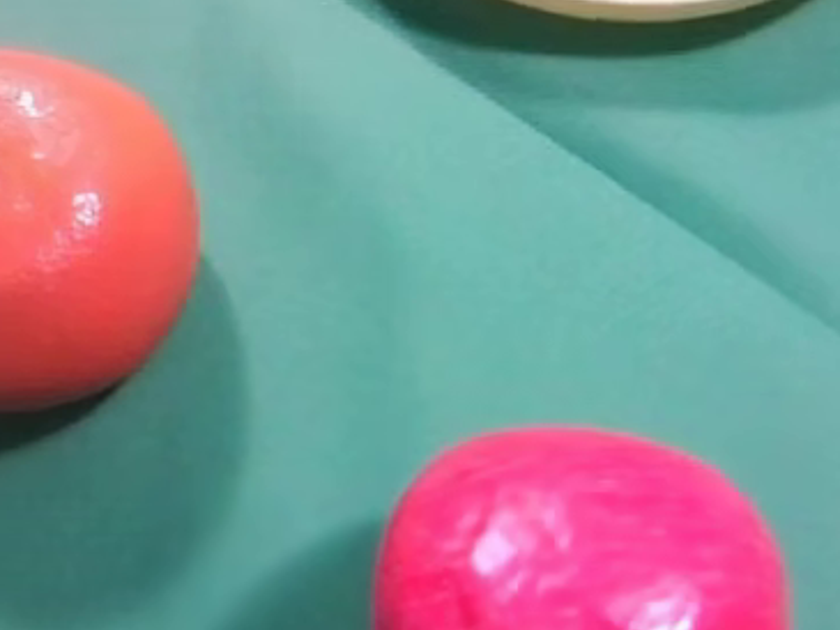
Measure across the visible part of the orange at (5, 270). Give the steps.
Physical size ≈ 6.6 cm
Edge pixels: (5, 49), (5, 410)
Size in the image = 410 − 49 = 361 px
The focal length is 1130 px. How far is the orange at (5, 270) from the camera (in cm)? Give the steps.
Depth = focal length × physical size ÷ size in the image = 1130 × 6.6 ÷ 361 = 20.7 cm
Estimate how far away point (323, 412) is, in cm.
25.4
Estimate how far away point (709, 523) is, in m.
0.18
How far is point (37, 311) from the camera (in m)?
0.20
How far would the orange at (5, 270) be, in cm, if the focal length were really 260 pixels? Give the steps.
Depth = focal length × physical size ÷ size in the image = 260 × 6.6 ÷ 361 = 4.8 cm
